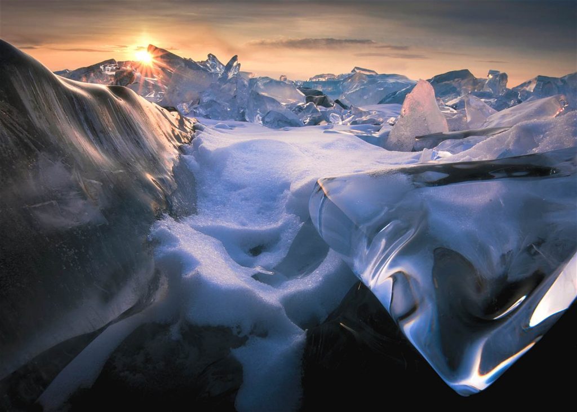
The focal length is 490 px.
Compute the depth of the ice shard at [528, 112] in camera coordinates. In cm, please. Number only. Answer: 311
